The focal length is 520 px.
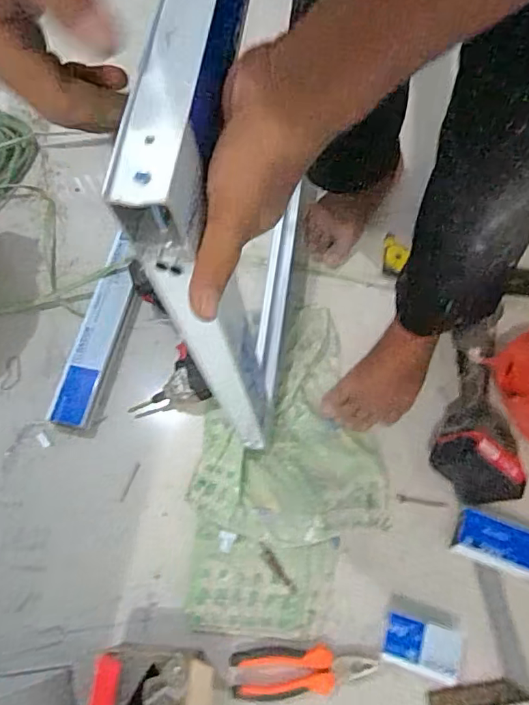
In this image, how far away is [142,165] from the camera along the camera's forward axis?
10.23 inches

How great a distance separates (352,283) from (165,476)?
447 mm

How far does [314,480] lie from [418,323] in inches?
10.76

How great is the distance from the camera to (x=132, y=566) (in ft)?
2.423

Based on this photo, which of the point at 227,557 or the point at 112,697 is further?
the point at 227,557

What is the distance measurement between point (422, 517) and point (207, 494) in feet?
1.025

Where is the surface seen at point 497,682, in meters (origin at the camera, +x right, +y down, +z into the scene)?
(0.291, 0.412, 0.637)

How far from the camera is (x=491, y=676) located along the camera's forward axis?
2.103 feet

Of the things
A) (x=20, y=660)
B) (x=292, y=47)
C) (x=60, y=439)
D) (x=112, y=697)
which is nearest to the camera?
(x=292, y=47)

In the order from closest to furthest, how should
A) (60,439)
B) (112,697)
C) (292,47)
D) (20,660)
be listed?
(292,47) → (112,697) → (20,660) → (60,439)

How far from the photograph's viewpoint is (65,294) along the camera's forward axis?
0.917m

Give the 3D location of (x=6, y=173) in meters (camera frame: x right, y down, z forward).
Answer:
(-0.512, -0.355, 1.033)

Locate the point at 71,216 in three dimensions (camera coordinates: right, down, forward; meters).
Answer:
(-0.371, -0.260, 0.999)

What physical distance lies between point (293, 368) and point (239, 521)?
9.77 inches

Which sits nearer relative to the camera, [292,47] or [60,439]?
[292,47]

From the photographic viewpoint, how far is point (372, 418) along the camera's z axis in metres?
0.776

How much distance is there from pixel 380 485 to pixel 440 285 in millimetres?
310

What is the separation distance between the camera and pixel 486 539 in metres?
0.688

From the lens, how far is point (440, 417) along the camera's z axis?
0.806 meters

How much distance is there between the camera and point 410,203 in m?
0.989

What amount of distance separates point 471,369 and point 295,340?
0.894ft

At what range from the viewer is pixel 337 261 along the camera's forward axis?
90.7 cm

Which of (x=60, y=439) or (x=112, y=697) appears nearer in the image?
(x=112, y=697)
